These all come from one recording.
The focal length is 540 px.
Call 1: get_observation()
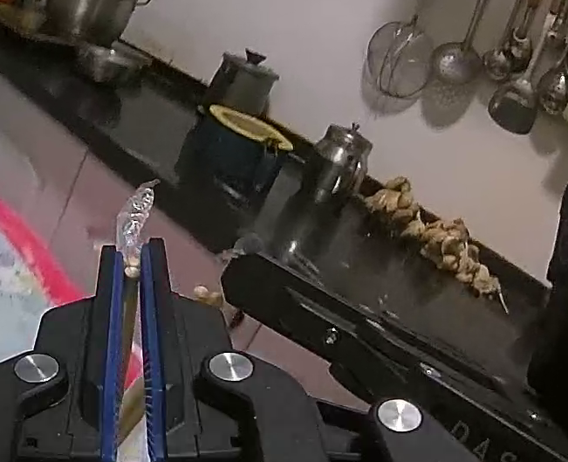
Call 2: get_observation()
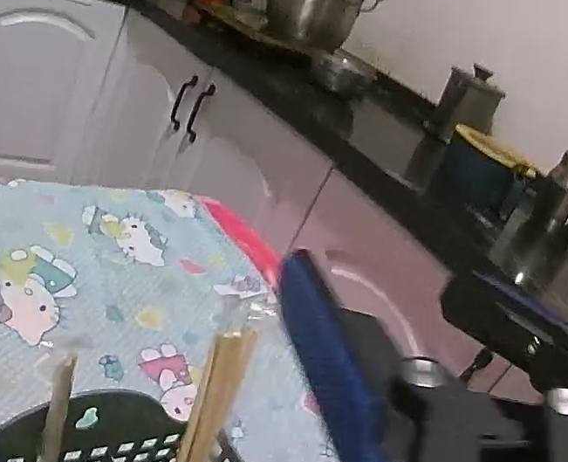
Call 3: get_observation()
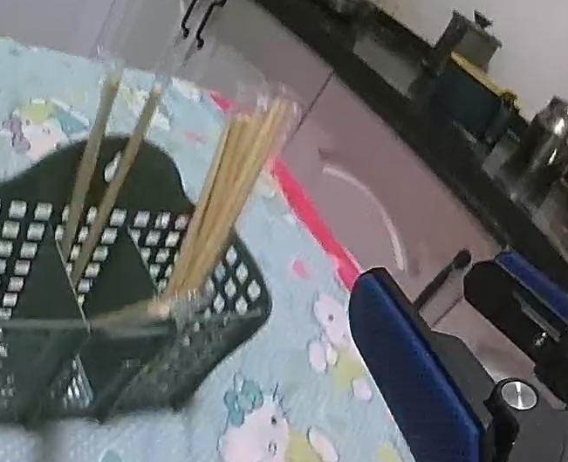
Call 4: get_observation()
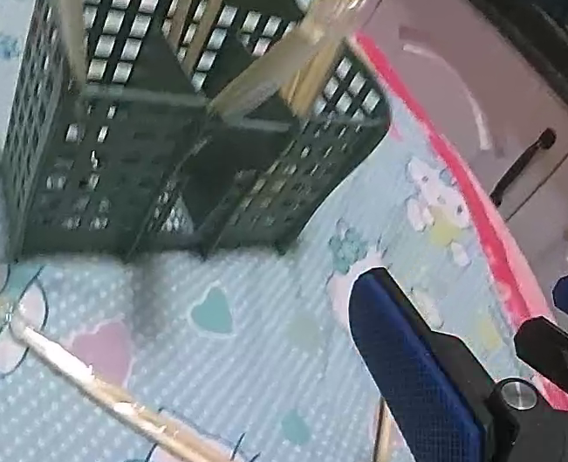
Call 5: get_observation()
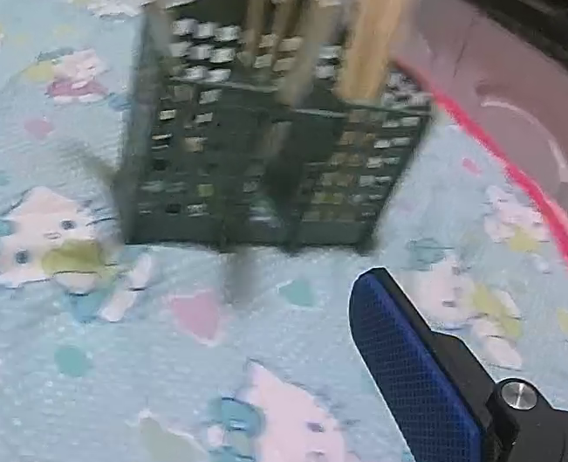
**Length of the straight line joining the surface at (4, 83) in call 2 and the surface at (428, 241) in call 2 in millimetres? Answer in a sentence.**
In the real scene, the surface at (4, 83) in call 2 and the surface at (428, 241) in call 2 are separated by 1102 mm, point to point.

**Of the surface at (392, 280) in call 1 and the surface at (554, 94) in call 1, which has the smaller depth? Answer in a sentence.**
The nearer to the camera, of the surface at (392, 280) in call 1 and the surface at (554, 94) in call 1, is the surface at (392, 280) in call 1.

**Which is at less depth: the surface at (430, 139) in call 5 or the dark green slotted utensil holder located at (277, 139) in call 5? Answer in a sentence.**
Out of the surface at (430, 139) in call 5 and the dark green slotted utensil holder located at (277, 139) in call 5, closest to the camera is the dark green slotted utensil holder located at (277, 139) in call 5.

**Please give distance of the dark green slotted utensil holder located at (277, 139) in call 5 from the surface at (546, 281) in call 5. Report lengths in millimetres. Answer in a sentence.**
The estimated distance from the surface at (546, 281) in call 5 to the dark green slotted utensil holder located at (277, 139) in call 5 is 292 mm.

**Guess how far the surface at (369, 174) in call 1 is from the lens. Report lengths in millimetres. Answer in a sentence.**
Looking through the camera, the surface at (369, 174) in call 1 is about 1164 mm away.

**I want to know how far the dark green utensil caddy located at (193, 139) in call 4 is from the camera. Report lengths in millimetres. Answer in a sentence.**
Measured from the camera, the dark green utensil caddy located at (193, 139) in call 4 is 218 mm away.

